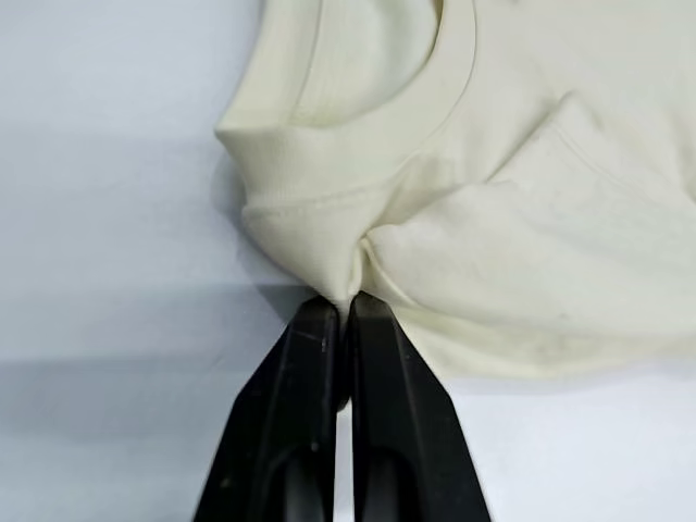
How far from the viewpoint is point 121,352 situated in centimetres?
8.4

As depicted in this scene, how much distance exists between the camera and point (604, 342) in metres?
0.120

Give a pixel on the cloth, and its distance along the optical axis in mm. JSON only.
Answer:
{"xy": [327, 250], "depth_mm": 85}

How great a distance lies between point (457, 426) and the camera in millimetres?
58

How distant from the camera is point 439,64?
0.355 feet

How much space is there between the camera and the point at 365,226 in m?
0.090

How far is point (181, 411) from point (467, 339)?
8.4 cm

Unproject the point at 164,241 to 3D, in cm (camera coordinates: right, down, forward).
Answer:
(-4.8, -1.0, 8.8)

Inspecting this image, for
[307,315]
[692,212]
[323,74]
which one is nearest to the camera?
[307,315]

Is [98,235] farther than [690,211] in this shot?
No

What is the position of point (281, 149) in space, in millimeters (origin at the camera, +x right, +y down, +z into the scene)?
(-17, -34, 85)

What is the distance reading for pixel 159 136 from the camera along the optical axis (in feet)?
0.293

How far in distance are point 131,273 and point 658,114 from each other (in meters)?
0.217

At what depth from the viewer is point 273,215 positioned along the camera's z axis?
87mm

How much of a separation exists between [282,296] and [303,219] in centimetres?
2.2

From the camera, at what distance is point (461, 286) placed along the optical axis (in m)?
0.095

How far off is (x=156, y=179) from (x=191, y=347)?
46mm
